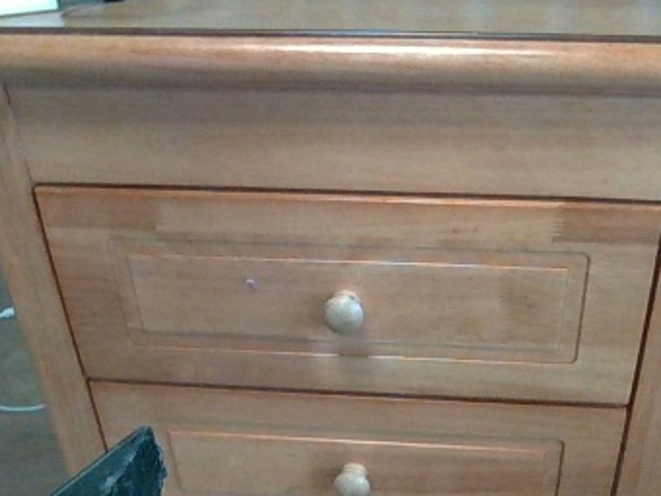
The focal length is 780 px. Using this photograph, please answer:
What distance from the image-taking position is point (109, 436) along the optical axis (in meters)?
0.583

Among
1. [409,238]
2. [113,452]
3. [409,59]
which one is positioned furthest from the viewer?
[409,238]

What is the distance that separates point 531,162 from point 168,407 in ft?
1.014

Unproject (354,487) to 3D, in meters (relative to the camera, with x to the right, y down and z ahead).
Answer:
(0.018, 0.173, 0.554)

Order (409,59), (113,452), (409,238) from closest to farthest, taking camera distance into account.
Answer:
(113,452), (409,59), (409,238)

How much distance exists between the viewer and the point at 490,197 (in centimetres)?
44.1

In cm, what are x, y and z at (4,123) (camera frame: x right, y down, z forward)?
(-18.3, -7.0, 45.7)

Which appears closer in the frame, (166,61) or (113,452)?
(113,452)

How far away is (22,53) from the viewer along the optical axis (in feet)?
1.383

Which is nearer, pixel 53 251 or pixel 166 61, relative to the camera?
pixel 166 61

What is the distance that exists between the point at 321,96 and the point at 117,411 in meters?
0.289

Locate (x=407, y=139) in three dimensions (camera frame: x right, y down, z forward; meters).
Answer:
(0.043, -0.060, 0.425)

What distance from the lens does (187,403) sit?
553 mm

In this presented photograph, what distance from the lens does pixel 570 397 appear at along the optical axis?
499 millimetres

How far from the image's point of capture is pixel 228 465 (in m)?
0.581

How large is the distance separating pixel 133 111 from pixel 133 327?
15.4 cm

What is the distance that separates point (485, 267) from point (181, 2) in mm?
241

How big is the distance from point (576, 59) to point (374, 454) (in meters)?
0.313

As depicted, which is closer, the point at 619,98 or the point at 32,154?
the point at 619,98

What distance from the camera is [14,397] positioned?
3.073 feet

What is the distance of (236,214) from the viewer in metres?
0.468

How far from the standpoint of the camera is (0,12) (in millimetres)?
449

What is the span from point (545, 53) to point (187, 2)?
0.219m
